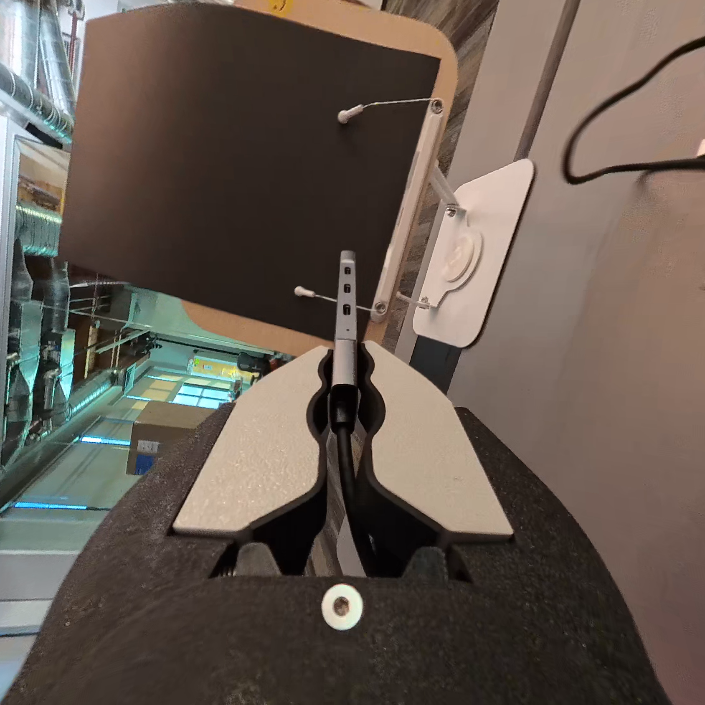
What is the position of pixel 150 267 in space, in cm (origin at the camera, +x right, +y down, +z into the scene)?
(-23.3, -9.6, 38.9)

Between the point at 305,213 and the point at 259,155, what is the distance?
75 millimetres

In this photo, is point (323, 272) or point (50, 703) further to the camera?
point (323, 272)

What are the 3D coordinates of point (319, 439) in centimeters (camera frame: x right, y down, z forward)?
(-0.8, 2.2, 8.3)

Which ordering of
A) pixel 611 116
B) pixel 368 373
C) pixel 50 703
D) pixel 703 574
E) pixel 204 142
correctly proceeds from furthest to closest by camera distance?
pixel 204 142
pixel 611 116
pixel 703 574
pixel 368 373
pixel 50 703

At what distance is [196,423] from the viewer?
117.38 inches

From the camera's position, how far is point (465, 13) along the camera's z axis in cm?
225.7

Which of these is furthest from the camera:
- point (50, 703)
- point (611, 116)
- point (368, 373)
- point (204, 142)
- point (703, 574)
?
point (204, 142)

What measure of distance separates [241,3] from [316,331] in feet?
1.060

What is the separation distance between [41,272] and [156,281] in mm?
4303

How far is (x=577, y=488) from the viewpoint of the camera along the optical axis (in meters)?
0.264

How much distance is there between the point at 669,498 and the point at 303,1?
508 millimetres

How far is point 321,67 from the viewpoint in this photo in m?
0.344

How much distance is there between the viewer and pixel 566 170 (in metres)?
0.348

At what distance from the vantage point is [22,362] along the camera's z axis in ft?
9.366

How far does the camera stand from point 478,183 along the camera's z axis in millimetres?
476

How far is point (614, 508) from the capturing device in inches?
9.37

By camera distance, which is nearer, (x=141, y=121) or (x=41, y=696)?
(x=41, y=696)

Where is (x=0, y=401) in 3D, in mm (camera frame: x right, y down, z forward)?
(-2426, 348, 2250)

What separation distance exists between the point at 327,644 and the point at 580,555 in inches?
1.86

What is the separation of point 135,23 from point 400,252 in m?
0.386

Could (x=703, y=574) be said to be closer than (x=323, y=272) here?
Yes

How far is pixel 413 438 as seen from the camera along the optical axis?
0.084 meters
